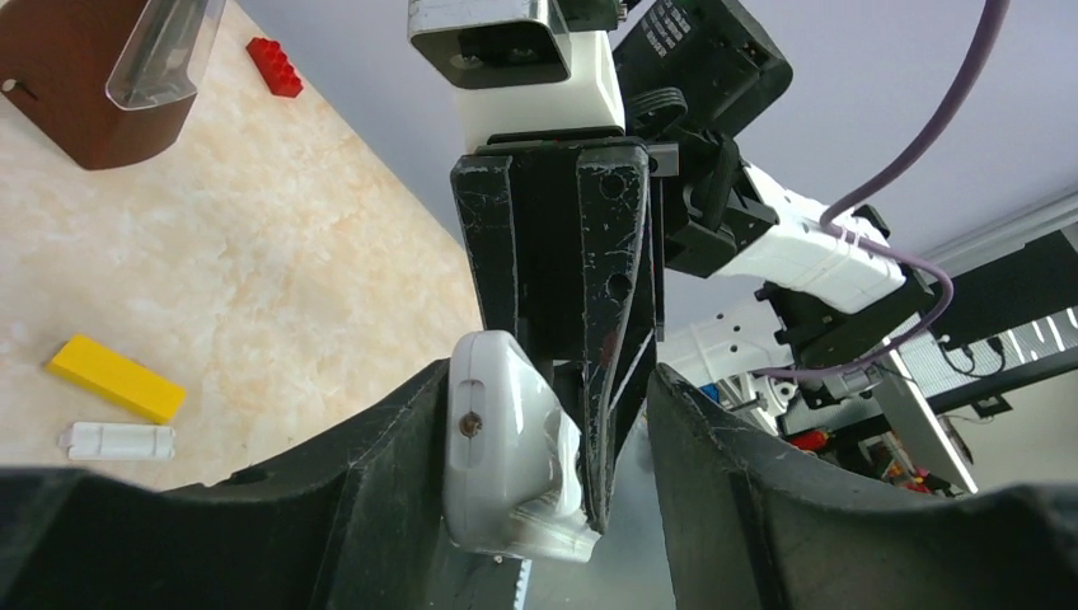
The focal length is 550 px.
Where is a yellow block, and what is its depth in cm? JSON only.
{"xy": [88, 362], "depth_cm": 34.8}
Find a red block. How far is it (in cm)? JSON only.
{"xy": [271, 60], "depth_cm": 61.6}
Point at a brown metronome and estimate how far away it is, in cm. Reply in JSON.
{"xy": [102, 57], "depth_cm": 37.3}
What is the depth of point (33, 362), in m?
0.336
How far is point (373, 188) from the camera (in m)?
0.688
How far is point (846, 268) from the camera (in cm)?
39.2
